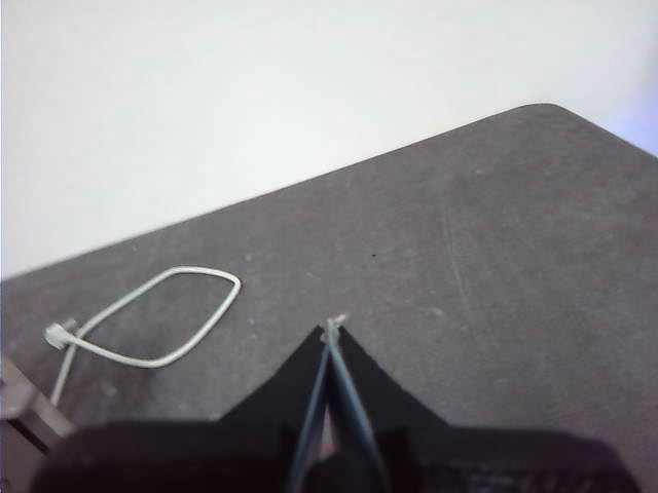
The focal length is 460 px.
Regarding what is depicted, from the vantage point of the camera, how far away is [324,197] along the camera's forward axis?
741 millimetres

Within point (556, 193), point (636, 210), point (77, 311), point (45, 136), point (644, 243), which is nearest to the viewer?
point (644, 243)

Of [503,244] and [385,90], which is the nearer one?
[503,244]

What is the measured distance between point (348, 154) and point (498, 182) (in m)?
0.274

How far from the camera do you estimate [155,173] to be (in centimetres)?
77.1

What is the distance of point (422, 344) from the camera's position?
17.55 inches

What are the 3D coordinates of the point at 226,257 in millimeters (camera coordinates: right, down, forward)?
(-161, 18, 675)

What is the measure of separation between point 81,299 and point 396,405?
0.719 metres

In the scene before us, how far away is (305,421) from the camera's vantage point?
0.083m

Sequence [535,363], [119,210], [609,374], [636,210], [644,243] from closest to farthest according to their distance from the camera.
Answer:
[609,374] → [535,363] → [644,243] → [636,210] → [119,210]

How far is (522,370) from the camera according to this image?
0.394 m

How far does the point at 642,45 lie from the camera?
770 millimetres

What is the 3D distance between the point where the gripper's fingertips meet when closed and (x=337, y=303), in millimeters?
396

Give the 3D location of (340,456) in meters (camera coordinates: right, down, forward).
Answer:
(0.001, 0.045, 0.099)

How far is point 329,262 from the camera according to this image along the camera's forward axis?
59.5 cm

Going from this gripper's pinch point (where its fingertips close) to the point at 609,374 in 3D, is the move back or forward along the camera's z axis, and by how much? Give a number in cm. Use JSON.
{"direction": "forward", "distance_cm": 23.6}

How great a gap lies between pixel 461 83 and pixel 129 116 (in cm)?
53.0

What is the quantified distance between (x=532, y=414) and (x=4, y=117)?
2.594ft

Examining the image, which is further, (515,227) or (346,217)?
(346,217)

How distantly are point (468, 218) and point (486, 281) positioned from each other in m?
0.123

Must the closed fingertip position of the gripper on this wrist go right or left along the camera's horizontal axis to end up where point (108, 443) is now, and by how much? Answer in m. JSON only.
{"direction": "left", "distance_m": 0.026}

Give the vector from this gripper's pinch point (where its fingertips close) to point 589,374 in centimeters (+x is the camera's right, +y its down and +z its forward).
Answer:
(20.3, 7.8, 24.1)

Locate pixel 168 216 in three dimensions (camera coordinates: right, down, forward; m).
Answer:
(-0.298, -0.051, 0.819)

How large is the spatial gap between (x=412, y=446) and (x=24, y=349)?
721mm

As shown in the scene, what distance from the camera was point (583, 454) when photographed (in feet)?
0.183

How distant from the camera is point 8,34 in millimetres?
627

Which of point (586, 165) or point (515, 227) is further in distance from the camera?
point (586, 165)
